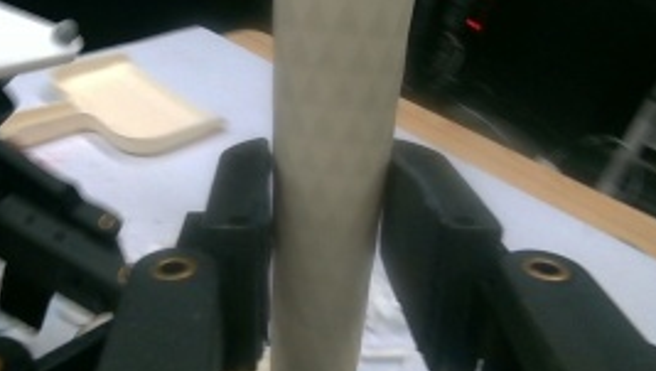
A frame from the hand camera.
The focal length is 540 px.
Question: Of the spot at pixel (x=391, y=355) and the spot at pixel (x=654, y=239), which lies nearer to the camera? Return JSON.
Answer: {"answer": "spot at pixel (x=391, y=355)"}

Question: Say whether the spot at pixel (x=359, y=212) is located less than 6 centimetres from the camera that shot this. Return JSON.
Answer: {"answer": false}

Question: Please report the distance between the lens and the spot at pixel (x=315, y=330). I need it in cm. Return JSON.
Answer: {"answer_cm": 10.8}

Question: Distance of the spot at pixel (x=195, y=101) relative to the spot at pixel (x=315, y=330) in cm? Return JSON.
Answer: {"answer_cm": 45.7}

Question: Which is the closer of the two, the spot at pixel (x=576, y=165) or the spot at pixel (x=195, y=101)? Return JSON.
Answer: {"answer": "spot at pixel (x=195, y=101)"}

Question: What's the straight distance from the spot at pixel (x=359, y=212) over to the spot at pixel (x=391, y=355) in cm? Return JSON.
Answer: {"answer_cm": 25.1}

